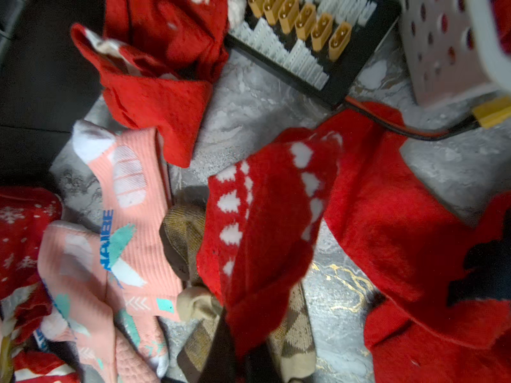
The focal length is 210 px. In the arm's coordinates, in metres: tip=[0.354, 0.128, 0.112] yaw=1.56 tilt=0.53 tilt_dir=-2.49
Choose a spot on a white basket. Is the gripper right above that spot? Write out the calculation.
White basket: pixel (460, 65)
Where the gripper would land: (282, 243)
Error right in the picture ≈ 0.088 m
Error up in the picture ≈ 0.103 m
Picture right, in the arm's axes = (cos(yaw), sin(yaw)) = (cos(1.56), sin(1.56)) = (0.011, 1.000)
Picture up, in the arm's axes = (-sin(yaw), cos(yaw)) = (-1.000, 0.011)
Move = error right × picture right + error up × picture up = 0.088 × (0.011, 1.000) + 0.103 × (-1.000, 0.011) = (-0.102, 0.089) m
New position = tip + move = (0.354, 0.128) + (-0.102, 0.089) = (0.252, 0.217) m
Length of the move = √((-0.102)² + 0.089²) = 0.135 m
Lined up (within 0.02 m)? 0.135 ≥ 0.02, so no
